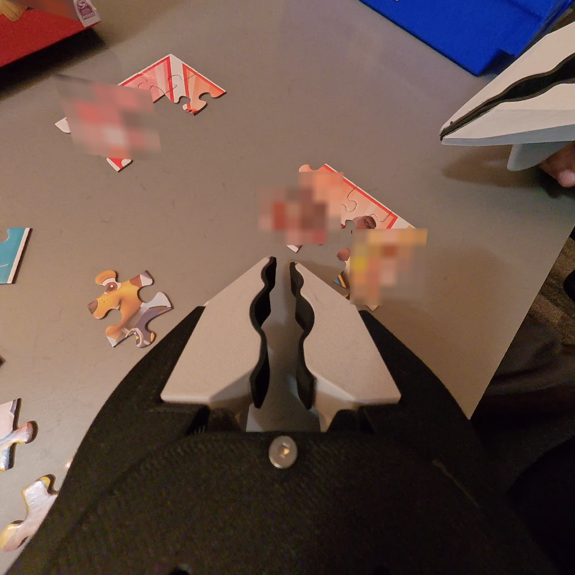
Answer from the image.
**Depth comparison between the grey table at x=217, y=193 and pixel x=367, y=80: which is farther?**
pixel x=367, y=80

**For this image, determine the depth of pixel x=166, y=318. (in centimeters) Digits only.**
15.0

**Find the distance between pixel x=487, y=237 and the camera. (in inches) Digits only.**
7.4

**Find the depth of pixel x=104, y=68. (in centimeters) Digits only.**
20.6

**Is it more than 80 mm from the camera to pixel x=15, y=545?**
Yes.

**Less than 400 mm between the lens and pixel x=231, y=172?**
Yes.

